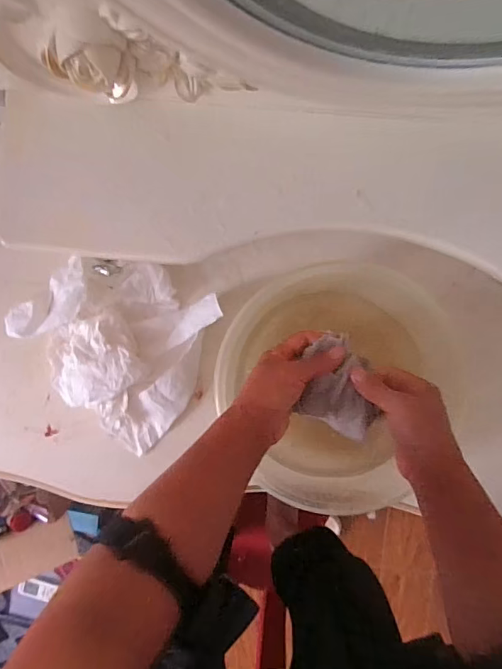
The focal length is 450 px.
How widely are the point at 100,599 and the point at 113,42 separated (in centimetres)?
37.8

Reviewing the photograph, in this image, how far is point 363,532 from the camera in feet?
4.013

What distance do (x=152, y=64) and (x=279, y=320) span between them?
268 mm

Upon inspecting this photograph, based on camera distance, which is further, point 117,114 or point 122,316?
point 122,316

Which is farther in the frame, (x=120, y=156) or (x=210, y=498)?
(x=120, y=156)

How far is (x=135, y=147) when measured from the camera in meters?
0.476

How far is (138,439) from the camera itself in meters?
0.524

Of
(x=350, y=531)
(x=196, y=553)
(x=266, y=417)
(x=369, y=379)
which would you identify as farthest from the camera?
(x=350, y=531)

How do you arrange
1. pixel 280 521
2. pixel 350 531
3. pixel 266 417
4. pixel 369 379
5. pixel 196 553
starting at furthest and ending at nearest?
pixel 350 531 → pixel 280 521 → pixel 369 379 → pixel 266 417 → pixel 196 553

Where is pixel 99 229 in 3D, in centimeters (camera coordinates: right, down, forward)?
(-17.3, -11.9, 50.5)

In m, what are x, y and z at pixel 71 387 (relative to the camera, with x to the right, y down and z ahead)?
(-0.199, 0.059, 0.488)

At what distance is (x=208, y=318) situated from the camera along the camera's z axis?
48.1 centimetres

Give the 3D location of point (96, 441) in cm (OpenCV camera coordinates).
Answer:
(-19.5, 13.5, 55.2)

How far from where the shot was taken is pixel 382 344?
0.522 meters

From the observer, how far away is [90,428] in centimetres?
54.8

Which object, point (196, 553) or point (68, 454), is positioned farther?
point (68, 454)

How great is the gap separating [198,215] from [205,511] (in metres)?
0.268

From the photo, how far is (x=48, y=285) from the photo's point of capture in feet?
1.670

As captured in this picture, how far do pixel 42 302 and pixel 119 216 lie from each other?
13.4 cm

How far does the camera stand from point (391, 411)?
0.390m

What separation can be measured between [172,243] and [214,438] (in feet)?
0.647

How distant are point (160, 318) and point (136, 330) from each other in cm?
3.1

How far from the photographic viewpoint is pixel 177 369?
492 millimetres
